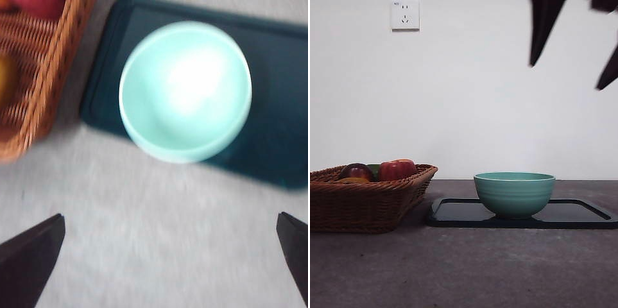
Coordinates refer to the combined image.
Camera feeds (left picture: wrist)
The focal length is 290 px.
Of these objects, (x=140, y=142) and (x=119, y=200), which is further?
(x=119, y=200)

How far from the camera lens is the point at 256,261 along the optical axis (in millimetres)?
280

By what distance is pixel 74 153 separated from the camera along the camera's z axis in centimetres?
34.7

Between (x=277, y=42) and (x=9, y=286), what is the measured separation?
30.9 centimetres

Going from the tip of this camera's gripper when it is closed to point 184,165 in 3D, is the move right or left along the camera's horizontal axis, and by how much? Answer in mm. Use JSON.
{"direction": "right", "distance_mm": 25}

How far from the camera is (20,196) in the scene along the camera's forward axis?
0.36 m

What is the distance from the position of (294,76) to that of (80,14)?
0.788ft

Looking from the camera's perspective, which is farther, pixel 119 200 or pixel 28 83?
pixel 28 83

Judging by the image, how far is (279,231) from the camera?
11.8 cm

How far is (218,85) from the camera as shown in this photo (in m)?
0.29

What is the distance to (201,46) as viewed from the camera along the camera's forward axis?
0.908 feet

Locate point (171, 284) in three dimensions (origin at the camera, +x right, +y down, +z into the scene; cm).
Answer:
(1.8, 13.5, 29.9)

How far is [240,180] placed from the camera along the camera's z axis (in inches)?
11.52

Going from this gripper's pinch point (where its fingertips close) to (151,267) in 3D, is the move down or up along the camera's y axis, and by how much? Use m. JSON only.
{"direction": "down", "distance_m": 0.090}

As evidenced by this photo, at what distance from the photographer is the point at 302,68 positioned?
284mm

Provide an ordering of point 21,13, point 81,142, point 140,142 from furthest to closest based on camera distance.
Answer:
point 21,13 > point 81,142 > point 140,142

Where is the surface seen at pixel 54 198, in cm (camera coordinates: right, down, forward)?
(-11.6, 5.1, 34.7)

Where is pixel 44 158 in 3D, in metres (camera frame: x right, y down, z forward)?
(-0.131, 0.005, 0.357)

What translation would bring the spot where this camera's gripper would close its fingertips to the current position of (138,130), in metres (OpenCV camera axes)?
(-0.023, -0.051, 0.152)

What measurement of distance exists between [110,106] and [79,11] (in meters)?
0.11

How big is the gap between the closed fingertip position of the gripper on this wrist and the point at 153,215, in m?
0.19

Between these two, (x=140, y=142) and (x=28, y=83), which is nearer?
(x=140, y=142)

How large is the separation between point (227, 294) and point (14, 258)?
0.25 metres

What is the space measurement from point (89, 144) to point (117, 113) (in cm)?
4.9

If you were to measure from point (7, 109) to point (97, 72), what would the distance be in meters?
0.12

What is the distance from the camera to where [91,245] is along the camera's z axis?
1.074 feet

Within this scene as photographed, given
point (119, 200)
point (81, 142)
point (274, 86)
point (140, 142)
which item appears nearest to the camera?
point (140, 142)
